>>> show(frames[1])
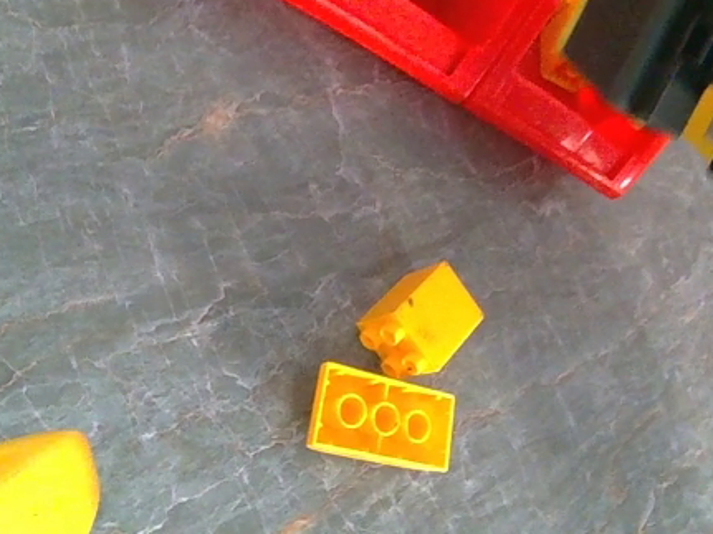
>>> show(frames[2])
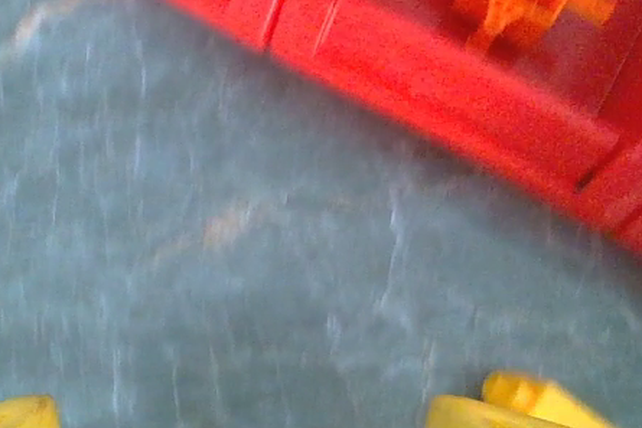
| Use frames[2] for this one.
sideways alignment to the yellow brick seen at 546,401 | 8.6 cm to the right |
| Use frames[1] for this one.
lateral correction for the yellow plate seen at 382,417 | Left |
